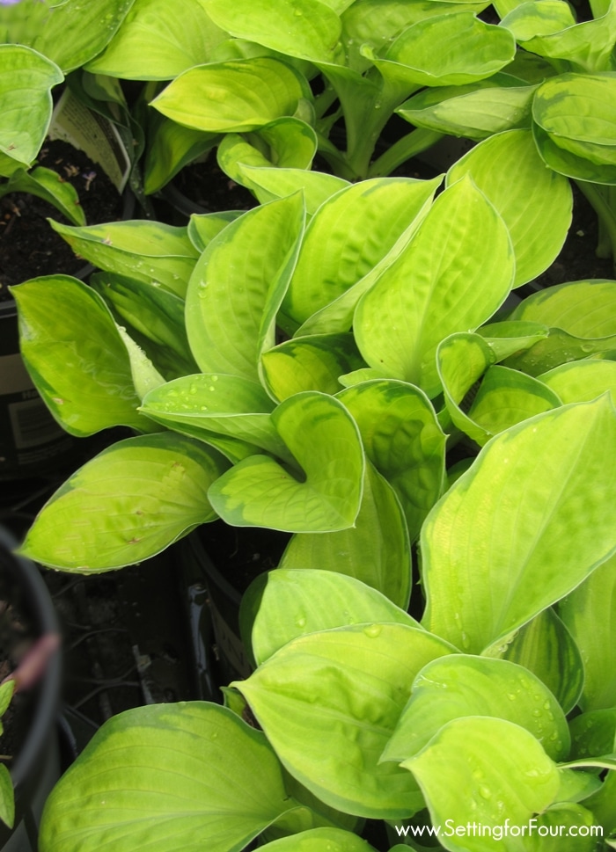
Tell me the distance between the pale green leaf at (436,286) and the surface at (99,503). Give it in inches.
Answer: 9.1
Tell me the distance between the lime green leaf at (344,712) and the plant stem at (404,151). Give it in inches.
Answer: 19.0
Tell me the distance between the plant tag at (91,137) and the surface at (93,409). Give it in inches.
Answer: 11.3
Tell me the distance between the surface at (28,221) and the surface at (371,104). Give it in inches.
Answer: 10.6
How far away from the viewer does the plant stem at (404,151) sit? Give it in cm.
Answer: 98.3
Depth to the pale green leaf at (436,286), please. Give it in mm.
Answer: 760
